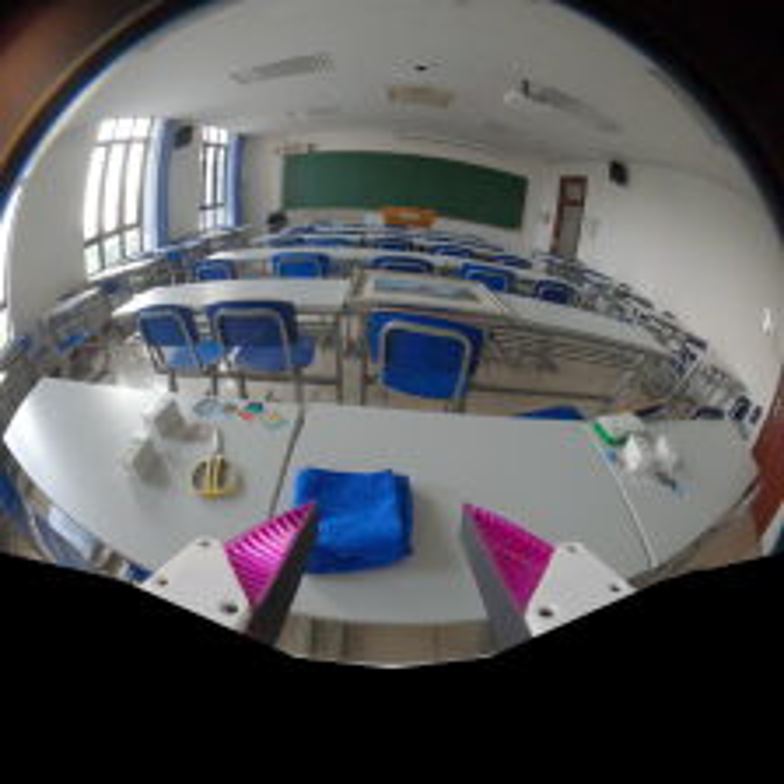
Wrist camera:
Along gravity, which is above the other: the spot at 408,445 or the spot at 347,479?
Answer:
spot at 347,479
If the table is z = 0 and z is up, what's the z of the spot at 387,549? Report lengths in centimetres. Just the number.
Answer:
4.1
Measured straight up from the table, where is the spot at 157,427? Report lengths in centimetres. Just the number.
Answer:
2.0
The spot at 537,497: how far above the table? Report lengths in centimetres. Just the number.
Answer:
0.0
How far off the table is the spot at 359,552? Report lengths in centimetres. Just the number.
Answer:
3.7
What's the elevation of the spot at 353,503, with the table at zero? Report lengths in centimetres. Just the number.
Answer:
2.3
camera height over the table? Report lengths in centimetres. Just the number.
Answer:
36.9
